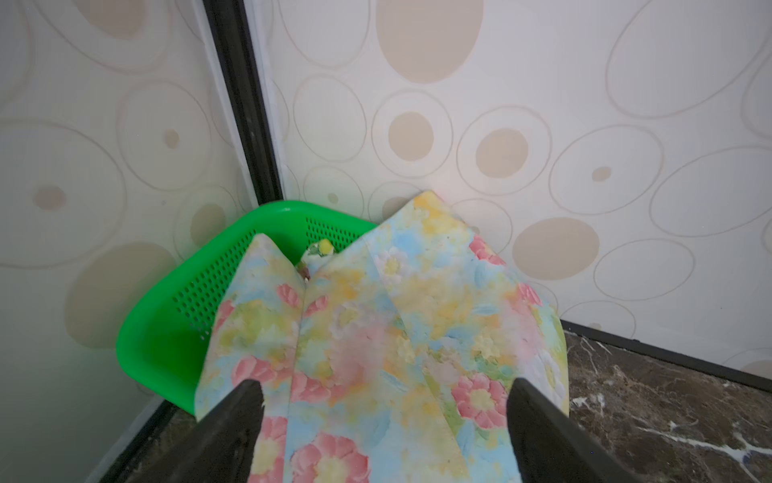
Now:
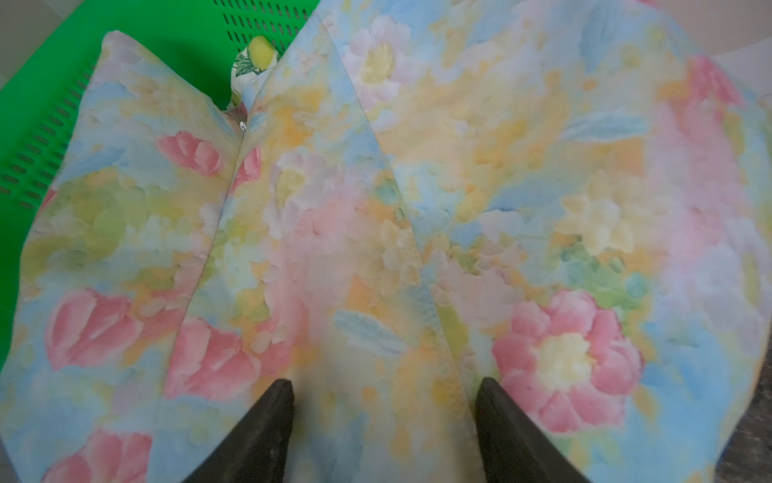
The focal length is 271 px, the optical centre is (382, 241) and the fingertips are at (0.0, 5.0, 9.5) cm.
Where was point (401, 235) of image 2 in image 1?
[405, 342]
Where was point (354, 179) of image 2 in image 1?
[383, 316]
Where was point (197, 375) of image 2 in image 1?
[304, 392]
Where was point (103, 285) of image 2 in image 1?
[257, 354]
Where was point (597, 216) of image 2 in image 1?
[485, 343]
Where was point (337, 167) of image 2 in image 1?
[374, 310]
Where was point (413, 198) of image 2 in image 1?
[409, 327]
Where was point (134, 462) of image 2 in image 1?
[279, 429]
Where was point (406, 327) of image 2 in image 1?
[409, 381]
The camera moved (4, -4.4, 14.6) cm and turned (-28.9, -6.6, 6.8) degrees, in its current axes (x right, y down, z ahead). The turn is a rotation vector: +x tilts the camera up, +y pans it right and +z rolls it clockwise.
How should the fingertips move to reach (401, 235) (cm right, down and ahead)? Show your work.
In image 1: (405, 342)
Lens distortion: small, but non-square pixels can throw off triangulation
Depth by eye: about 11.1 cm
Right of the camera = (x - centre x) * depth / focal length = (401 - 382) * 11.1 / 271 = 0.8 cm
Down from the camera = (y - centre y) * depth / focal length = (235 - 241) * 11.1 / 271 = -0.2 cm
From the fingertips = (right, down, depth) - fingertips = (0.8, -0.2, 11.1) - (0.0, 5.0, 9.5) = (0.8, -5.2, 1.6) cm
Would closing now pinch that exact spot? no
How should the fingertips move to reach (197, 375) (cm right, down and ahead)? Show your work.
In image 1: (304, 392)
Lens distortion: small
Without the rotation = (304, 392) rotated by (28.9, 6.6, -6.8) degrees = (353, 246)
Disparity in x = 353 - 197 = 156 px
Pixels from centre = 353 - 382 = -29 px
Depth = (focal length * move right - pixels from centre * move ahead) / disparity = (271 * 4 - (-29) * 14.6) / 156 = (1084 - (-423.4)) / 156 = 1507.4 / 156 = 9.7 cm
Right of the camera: about -6.7 cm
Down from the camera: about 4.5 cm
From the fingertips = (right, down, depth) - fingertips = (-6.7, 4.5, 9.7) - (0.0, 5.0, 9.5) = (-6.7, -0.5, 0.2) cm
Would closing now pinch that exact spot? no
